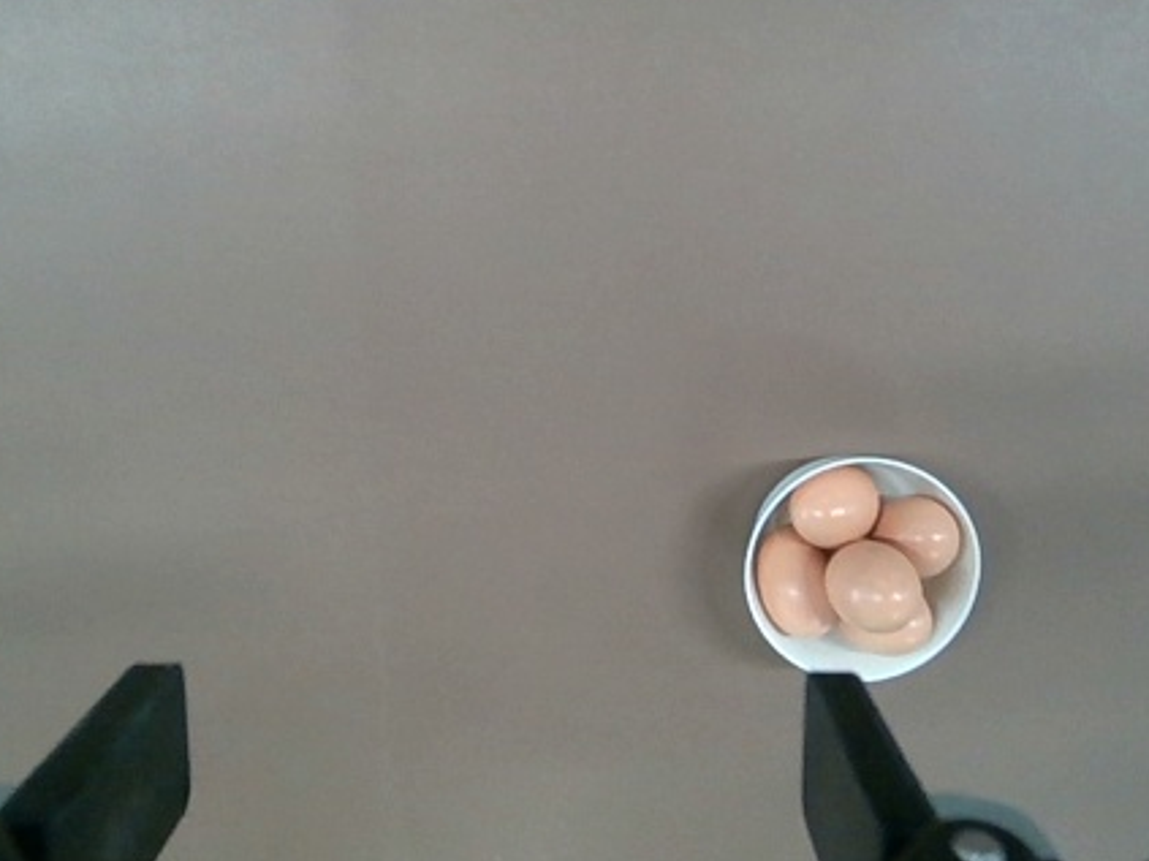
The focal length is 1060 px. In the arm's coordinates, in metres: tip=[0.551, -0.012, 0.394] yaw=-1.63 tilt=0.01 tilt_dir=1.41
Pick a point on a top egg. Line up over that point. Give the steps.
Top egg: pixel (835, 503)
Going straight down, the gripper lands at: (557, 340)
Offset right in the picture ≈ 0.136 m
Offset up in the picture ≈ -0.077 m
Picture right, in the arm's axes = (cos(yaw), sin(yaw)) = (cos(-1.63), sin(-1.63)) = (-0.059, -0.998)
Picture up, in the arm's axes = (-sin(yaw), cos(yaw)) = (0.998, -0.059)
Move = offset right · picture right + offset up · picture up = 0.136 · (-0.059, -0.998) + (-0.077) · (0.998, -0.059) = (-0.085, -0.131) m
Target = tip + move = (0.551, -0.012) + (-0.085, -0.131) = (0.466, -0.143) m
Length of the move = √((-0.085)² + (-0.131)²) = 0.156 m
Already lined up (within 0.02 m)? 0.156 ≥ 0.02, so no
